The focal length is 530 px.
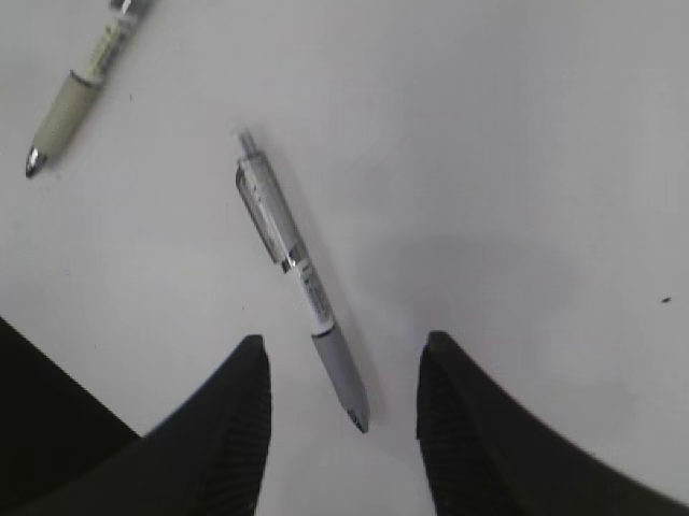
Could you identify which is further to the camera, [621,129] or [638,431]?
[638,431]

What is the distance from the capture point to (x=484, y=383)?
9.3 cm

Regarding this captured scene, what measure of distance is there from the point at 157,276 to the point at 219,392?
172 millimetres

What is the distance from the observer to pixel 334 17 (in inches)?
8.10

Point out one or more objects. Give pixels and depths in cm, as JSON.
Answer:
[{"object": "cream pen", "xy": [81, 92], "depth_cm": 22.4}, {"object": "grey pen", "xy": [291, 248], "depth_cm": 23.3}]

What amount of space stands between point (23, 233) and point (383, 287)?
0.17m

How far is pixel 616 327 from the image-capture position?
0.22 metres

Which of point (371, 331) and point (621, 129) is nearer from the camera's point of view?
point (621, 129)

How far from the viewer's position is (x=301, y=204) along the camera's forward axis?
22.7 cm

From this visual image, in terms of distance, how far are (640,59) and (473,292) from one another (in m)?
0.11

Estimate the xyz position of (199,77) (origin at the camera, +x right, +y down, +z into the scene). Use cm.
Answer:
(-6.1, -6.6, 22.0)

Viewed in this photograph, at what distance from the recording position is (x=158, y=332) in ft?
0.84

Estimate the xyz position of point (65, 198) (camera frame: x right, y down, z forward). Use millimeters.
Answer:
(-129, -18, 244)

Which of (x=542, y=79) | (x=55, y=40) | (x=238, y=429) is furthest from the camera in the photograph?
(x=55, y=40)

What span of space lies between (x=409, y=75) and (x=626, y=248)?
11.0cm

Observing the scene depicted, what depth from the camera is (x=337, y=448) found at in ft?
0.85

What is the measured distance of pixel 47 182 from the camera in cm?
24.3

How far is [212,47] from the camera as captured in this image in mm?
216
